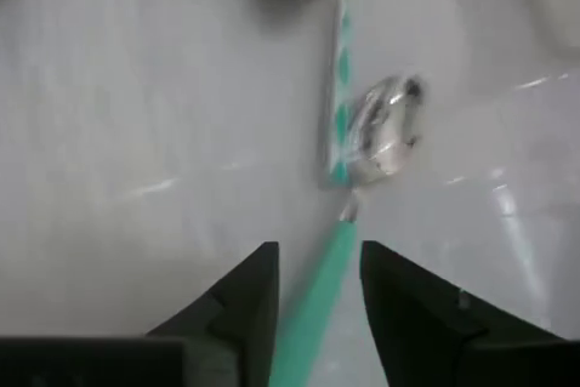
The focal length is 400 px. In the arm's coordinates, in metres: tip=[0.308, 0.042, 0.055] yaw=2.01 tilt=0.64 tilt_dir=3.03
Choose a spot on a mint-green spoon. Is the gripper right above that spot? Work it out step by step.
Mint-green spoon: at (310, 302)
Going straight down, the gripper lands at: (251, 256)
Gap right in the image ~ 0.021 m
Gap up in the image ~ -0.019 m
Image right, in the arm's axes = (cos(yaw), sin(yaw)) = (cos(2.01), sin(2.01)) = (-0.425, 0.905)
Image up, in the arm's axes = (-sin(yaw), cos(yaw)) = (-0.905, -0.425)
Move = gap right * image right + gap up * image up = 0.021 * (-0.425, 0.905) + (-0.019) * (-0.905, -0.425) = (0.008, 0.027) m
Goal = tip + move = (0.308, 0.042) + (0.008, 0.027) = (0.316, 0.069) m
Length of the move = sqrt(0.008**2 + 0.027**2) = 0.028 m
Lined up (within 0.02 m)? 0.028 >= 0.02, so no
